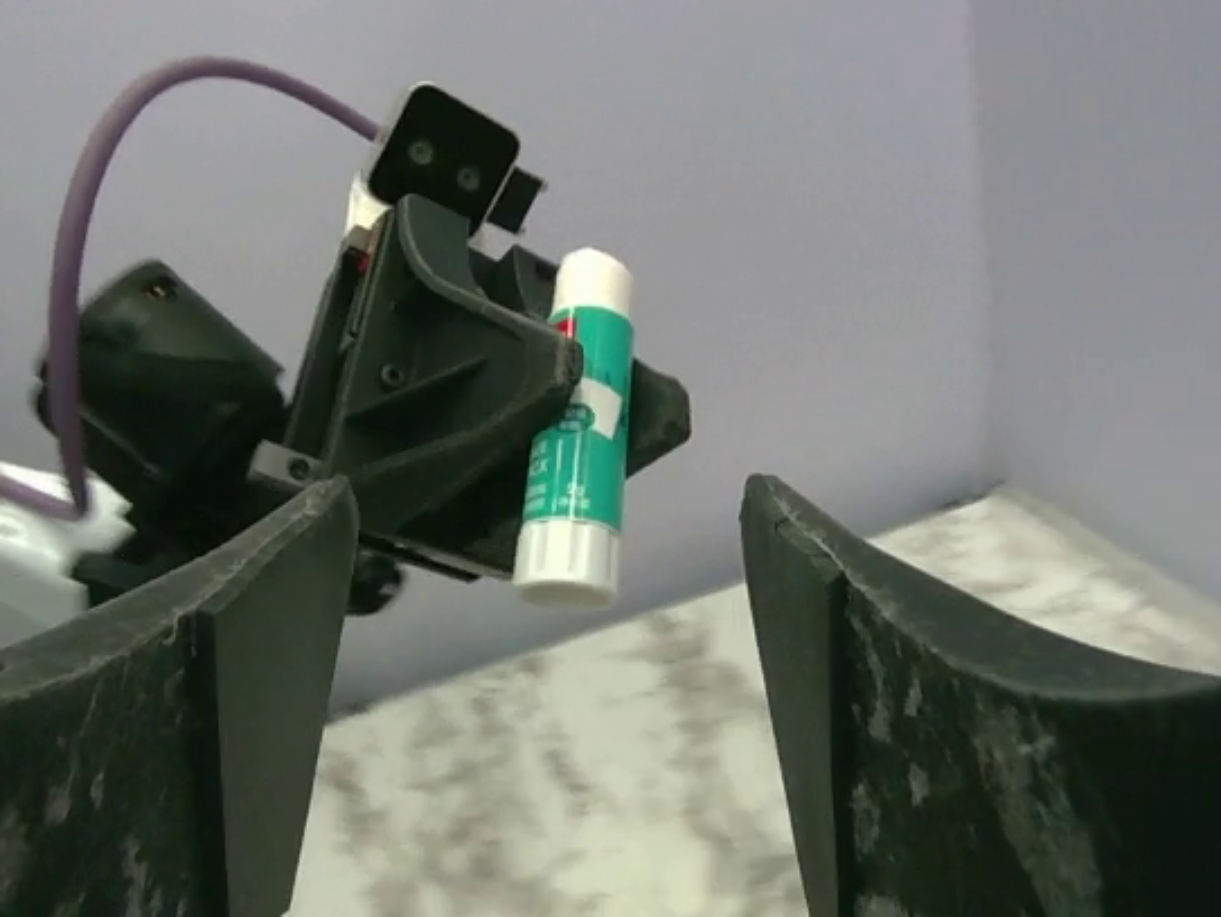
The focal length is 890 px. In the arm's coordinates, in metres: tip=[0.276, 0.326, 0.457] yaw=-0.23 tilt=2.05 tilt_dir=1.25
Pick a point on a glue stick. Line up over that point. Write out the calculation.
Glue stick: at (566, 555)
Where the gripper would land: (562, 560)
Error right in the picture ≈ 0.001 m
Error up in the picture ≈ 0.002 m
Picture right, in the arm's axes = (cos(yaw), sin(yaw)) = (cos(-0.23), sin(-0.23)) = (0.974, -0.228)
Picture up, in the arm's axes = (-sin(yaw), cos(yaw)) = (0.228, 0.974)
Move = error right × picture right + error up × picture up = 0.001 × (0.974, -0.228) + 0.002 × (0.228, 0.974) = (0.001, 0.002) m
Goal = tip + move = (0.276, 0.326) + (0.001, 0.002) = (0.277, 0.328) m
Distance to move = √(0.001² + 0.002²) = 0.002 m
Already lined up (within 0.02 m)? 0.002 < 0.02, so yes
